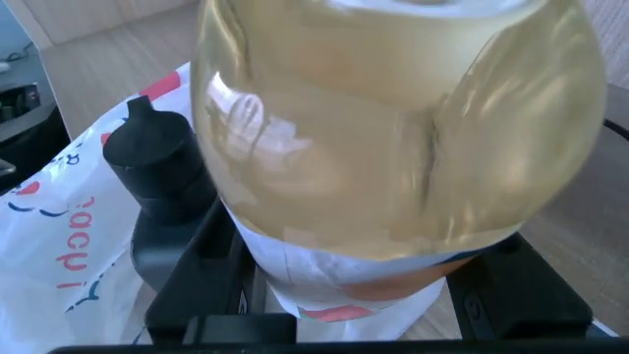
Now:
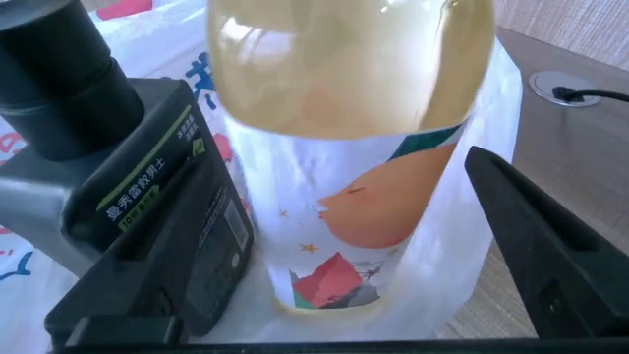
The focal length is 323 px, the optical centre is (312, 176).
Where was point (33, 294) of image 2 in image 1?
[103, 314]
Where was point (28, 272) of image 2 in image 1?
[97, 297]
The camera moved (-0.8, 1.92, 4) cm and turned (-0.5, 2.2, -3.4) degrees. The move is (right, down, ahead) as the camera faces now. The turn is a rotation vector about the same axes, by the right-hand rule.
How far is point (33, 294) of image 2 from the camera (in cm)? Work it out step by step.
Same point in image 1: (103, 314)
Lens distortion: small
With the camera's turn undone = (103, 314) rotated by (0.5, -2.2, 3.4) degrees = (78, 301)
Parallax in x = 78 − 33 = 45 px
Pixels from centre = 78 − 312 = -234 px
Depth = (focal length × move right − pixels from centre × move ahead) ÷ parallax = (323 × (-0.8) − (-234) × 4) ÷ 45 = (-258.4 − (-936)) ÷ 45 = 677.6 ÷ 45 = 15.1 cm
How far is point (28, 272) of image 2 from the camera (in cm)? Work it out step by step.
Same point in image 1: (97, 297)
Lens distortion: small
With the camera's turn undone = (97, 297) rotated by (0.5, -2.2, 3.4) degrees = (72, 283)
Parallax in x = 72 − 28 = 44 px
Pixels from centre = 72 − 312 = -240 px
Depth = (focal length × move right − pixels from centre × move ahead) ÷ parallax = (323 × (-0.8) − (-240) × 4) ÷ 44 = (-258.4 − (-960)) ÷ 44 = 701.6 ÷ 44 = 15.9 cm
